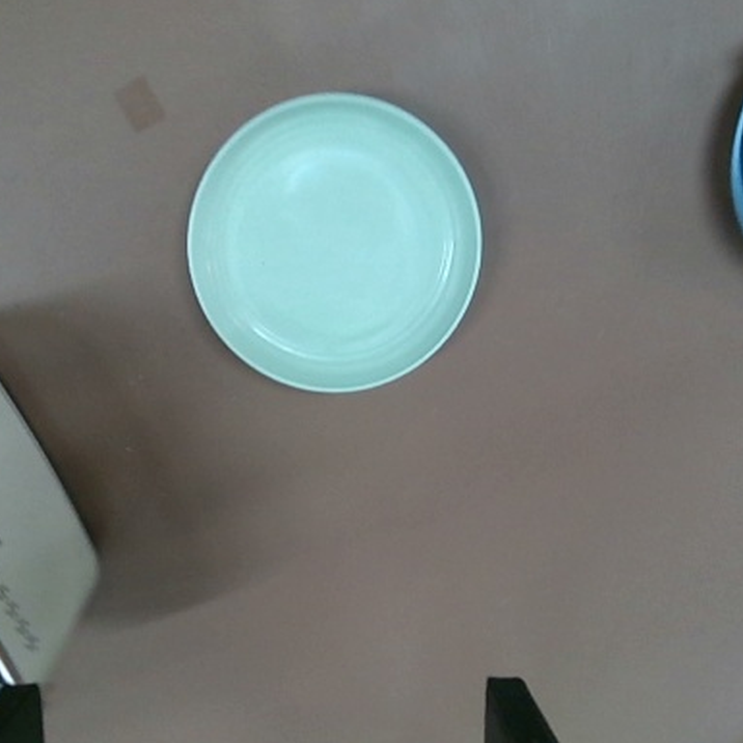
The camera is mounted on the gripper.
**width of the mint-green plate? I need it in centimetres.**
About 20.0 centimetres

